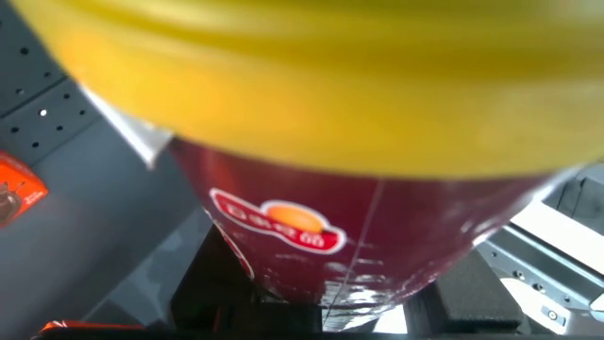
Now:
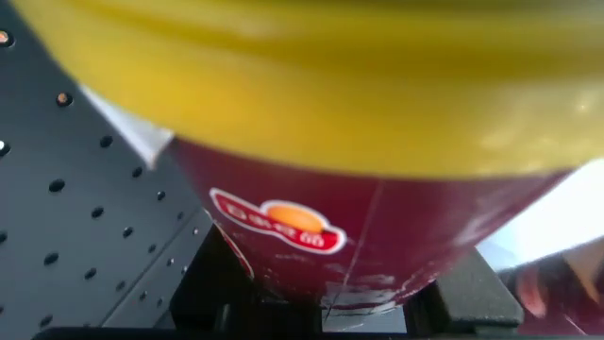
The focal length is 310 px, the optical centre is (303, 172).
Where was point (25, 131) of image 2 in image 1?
out of view
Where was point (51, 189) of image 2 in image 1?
out of view
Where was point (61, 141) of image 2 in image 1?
out of view
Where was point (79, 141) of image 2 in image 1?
out of view
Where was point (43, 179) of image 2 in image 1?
out of view
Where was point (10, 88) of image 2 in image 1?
out of view
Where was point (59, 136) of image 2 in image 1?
out of view
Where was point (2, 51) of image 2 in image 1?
out of view
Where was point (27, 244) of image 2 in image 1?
out of view
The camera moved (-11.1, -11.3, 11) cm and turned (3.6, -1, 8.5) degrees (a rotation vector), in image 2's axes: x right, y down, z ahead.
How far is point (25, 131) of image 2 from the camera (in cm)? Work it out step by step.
In image 1: out of view, so can't triangulate
Depth ≈ 10.3 cm
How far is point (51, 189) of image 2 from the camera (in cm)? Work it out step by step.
In image 1: out of view, so can't triangulate
Depth ≈ 11.6 cm
